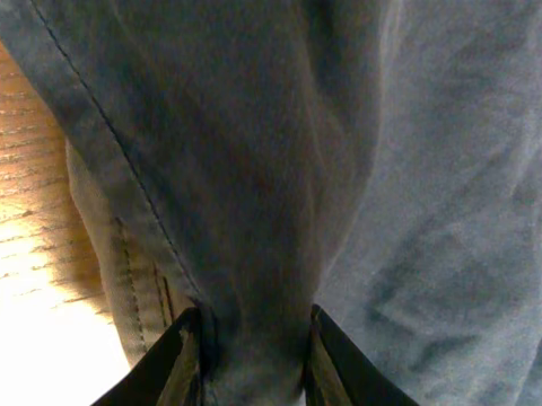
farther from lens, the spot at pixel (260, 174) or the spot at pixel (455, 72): the spot at pixel (455, 72)
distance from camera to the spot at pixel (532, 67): 5.0 inches
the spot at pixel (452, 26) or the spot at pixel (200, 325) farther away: the spot at pixel (452, 26)
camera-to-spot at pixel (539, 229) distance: 5.5 inches
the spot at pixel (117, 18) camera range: 3.4 inches
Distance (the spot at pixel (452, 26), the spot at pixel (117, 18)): 4.0 inches
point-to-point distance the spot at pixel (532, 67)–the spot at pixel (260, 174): 4.0 inches
